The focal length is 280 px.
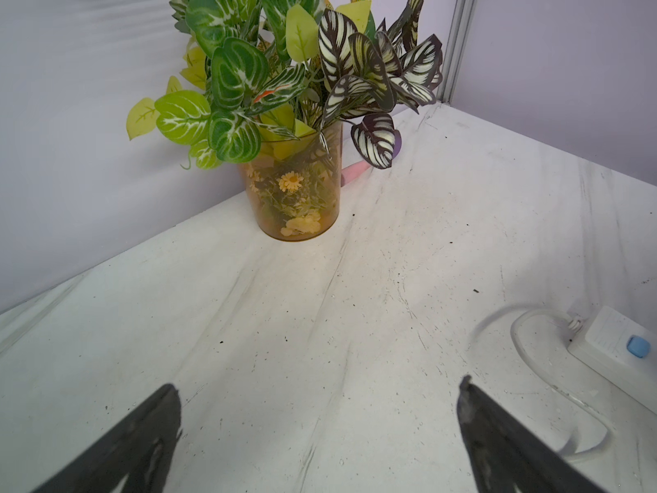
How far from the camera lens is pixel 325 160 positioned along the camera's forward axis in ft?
1.182

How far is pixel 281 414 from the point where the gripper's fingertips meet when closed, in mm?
225

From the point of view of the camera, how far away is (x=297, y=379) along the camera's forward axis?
1.004 ft

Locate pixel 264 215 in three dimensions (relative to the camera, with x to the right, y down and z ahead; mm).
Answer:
(-95, -43, 406)

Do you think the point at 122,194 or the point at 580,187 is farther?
the point at 580,187

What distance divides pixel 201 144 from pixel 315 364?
240 millimetres

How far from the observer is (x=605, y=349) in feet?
0.934

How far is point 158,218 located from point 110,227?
0.219 feet

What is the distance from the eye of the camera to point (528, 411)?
0.914 feet

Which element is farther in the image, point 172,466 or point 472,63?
point 472,63

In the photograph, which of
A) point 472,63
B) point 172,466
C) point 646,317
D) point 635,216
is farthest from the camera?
point 472,63

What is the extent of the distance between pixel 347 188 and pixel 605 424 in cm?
41.9

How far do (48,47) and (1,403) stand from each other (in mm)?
375

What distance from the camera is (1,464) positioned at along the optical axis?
0.269m

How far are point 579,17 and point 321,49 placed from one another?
573 mm

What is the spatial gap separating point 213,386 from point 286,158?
25.7 centimetres

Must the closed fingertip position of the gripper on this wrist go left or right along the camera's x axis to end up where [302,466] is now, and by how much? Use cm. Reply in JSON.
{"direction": "left", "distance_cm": 2.3}

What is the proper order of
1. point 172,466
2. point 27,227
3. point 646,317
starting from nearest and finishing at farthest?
point 172,466, point 646,317, point 27,227

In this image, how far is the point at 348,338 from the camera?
1.093 ft

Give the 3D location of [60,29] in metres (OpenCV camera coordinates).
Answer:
(-0.292, -0.222, 0.291)

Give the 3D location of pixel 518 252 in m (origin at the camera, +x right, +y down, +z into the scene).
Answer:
(0.269, 0.008, 0.400)

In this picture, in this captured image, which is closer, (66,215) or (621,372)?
(621,372)

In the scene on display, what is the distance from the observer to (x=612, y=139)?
0.536m

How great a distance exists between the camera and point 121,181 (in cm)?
40.4

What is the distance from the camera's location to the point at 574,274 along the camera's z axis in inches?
14.72

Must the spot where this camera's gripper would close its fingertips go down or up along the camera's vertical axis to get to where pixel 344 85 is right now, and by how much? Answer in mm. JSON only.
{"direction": "up", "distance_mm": 166}

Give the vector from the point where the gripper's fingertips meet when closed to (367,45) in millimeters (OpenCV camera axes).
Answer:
(30, -186, 104)
